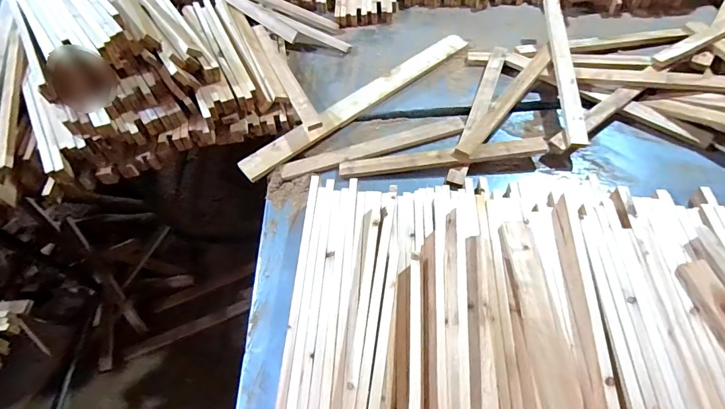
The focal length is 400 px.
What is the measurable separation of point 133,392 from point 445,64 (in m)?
1.443

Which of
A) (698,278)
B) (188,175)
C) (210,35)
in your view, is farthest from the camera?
(188,175)

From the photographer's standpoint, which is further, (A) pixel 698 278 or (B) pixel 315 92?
(B) pixel 315 92

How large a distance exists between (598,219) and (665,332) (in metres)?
0.208

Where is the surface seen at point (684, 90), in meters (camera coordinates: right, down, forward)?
(0.774, -0.274, 0.950)

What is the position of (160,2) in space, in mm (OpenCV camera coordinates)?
(-596, -596, 1169)

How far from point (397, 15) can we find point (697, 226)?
103.6cm

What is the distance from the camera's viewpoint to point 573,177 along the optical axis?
911 millimetres

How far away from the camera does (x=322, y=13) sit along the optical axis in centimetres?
137.4

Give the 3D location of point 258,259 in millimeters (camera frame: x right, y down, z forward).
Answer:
(-222, 117, 845)

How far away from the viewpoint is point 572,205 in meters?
0.739

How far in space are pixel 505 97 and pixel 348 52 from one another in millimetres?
504

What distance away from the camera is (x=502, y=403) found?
0.598 meters

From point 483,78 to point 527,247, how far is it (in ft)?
1.777

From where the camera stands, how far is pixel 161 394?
51.46 inches

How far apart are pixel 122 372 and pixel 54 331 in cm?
32.9

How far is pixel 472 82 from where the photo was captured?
1.070 metres

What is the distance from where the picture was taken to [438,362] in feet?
1.938

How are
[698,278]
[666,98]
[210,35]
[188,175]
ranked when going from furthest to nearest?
1. [188,175]
2. [210,35]
3. [666,98]
4. [698,278]

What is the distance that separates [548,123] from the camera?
0.997 metres

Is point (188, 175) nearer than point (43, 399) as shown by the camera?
No

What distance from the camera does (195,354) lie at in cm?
137.8

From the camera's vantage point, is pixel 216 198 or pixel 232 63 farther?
pixel 216 198
